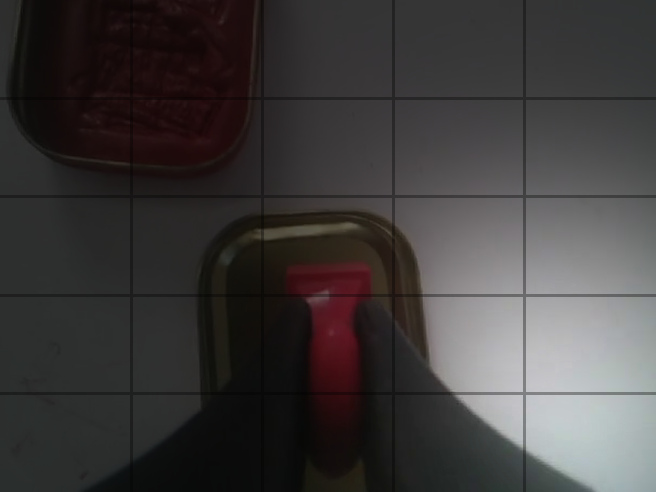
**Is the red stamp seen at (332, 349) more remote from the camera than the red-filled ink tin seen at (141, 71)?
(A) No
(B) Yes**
A

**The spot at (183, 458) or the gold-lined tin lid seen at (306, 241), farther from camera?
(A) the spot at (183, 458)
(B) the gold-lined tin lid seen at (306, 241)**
B

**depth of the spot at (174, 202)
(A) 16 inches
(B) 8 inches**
B

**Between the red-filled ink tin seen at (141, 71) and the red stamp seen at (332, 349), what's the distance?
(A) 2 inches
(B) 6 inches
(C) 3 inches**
B

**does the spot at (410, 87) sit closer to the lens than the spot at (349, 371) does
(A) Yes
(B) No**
B

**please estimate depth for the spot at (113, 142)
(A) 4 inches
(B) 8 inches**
B

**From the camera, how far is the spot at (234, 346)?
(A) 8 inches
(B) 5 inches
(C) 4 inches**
A

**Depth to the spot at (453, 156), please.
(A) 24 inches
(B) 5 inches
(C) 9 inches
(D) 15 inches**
C

